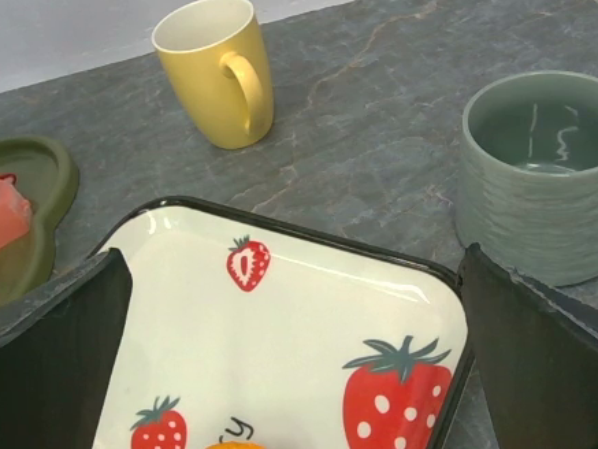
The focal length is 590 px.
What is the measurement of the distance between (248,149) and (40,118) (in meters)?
0.252

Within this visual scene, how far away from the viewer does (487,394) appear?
5.21 inches

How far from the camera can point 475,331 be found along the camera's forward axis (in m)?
0.140

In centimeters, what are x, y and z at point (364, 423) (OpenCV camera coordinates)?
(3.4, 10.1, 30.7)

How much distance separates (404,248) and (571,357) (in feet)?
0.958

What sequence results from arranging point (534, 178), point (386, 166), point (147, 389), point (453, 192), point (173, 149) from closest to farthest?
point (534, 178)
point (147, 389)
point (453, 192)
point (386, 166)
point (173, 149)

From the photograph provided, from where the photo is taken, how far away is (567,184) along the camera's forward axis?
284mm

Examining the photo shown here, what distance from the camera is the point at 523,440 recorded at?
112mm

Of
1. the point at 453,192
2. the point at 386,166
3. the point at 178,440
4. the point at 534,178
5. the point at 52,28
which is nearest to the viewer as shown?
the point at 534,178

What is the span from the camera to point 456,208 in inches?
14.71

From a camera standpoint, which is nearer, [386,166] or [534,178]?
[534,178]

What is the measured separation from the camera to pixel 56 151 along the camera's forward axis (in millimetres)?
523

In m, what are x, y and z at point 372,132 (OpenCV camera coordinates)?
(0.059, -0.073, 0.465)

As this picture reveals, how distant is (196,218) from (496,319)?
1.068ft

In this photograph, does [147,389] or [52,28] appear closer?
[147,389]

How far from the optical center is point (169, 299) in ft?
1.286

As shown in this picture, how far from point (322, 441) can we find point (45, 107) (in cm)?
46.9

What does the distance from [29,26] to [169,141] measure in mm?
257

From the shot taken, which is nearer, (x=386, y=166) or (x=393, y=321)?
(x=393, y=321)

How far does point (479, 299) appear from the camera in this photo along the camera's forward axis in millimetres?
136

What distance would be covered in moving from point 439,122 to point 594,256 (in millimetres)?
174

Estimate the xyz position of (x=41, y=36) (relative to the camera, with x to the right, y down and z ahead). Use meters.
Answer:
(-0.284, -0.208, 0.642)

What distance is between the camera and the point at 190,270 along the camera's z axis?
0.403 m
